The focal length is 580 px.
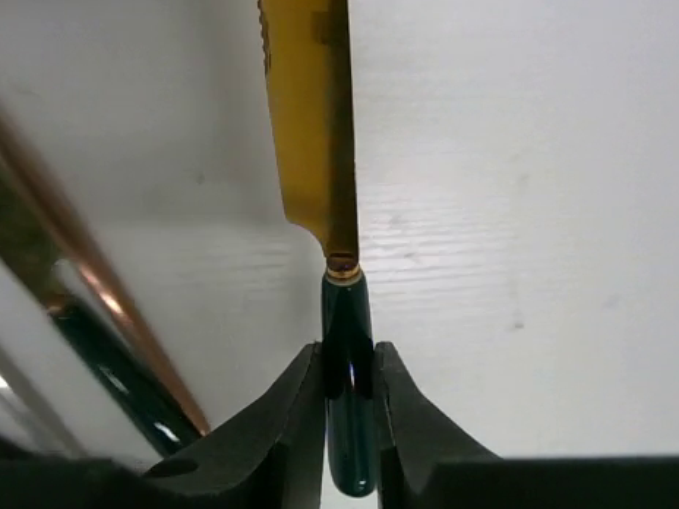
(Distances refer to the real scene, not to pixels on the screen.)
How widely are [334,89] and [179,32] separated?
63 mm

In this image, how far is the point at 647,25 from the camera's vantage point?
0.173 meters

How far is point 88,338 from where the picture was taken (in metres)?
0.183

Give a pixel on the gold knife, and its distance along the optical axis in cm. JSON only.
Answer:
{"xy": [310, 101], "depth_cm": 11.3}

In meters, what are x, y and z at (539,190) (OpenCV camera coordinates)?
(0.068, -0.022, 0.193)

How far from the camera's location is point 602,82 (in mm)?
179

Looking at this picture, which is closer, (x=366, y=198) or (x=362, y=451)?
(x=362, y=451)

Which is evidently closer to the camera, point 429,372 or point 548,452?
point 429,372

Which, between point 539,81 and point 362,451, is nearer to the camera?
point 362,451

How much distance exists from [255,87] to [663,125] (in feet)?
0.443

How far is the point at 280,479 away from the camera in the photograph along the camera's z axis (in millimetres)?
71

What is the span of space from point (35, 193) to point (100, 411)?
3.23 inches

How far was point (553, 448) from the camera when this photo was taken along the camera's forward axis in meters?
0.258

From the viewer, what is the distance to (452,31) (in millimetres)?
165

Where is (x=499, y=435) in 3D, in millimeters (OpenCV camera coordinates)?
(71, 80, 247)

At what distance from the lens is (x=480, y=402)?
0.774ft

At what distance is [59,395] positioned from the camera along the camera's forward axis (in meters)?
0.198

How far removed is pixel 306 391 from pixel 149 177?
0.300 feet
